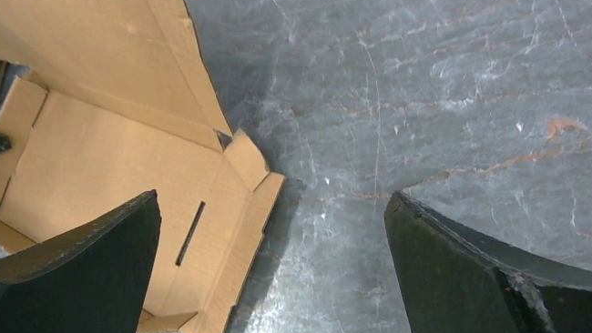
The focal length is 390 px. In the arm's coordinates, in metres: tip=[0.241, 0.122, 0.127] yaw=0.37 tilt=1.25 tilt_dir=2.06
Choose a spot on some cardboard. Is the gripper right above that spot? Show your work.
Cardboard: at (112, 122)
Going straight down, the gripper lands at: (337, 238)
Gap right in the image ≈ -0.183 m
Gap up in the image ≈ 0.103 m
Image right, in the arm's axes = (cos(yaw), sin(yaw)) = (cos(0.37), sin(0.37)) = (0.932, 0.362)
Image up, in the arm's axes = (-sin(yaw), cos(yaw)) = (-0.362, 0.932)
Move = gap right × image right + gap up × image up = -0.183 × (0.932, 0.362) + 0.103 × (-0.362, 0.932) = (-0.208, 0.030) m
Target = tip + move = (0.241, 0.122) + (-0.208, 0.030) = (0.033, 0.152) m
Length of the move = √((-0.208)² + 0.030²) = 0.210 m
Lined up (within 0.02 m)? 0.210 ≥ 0.02, so no
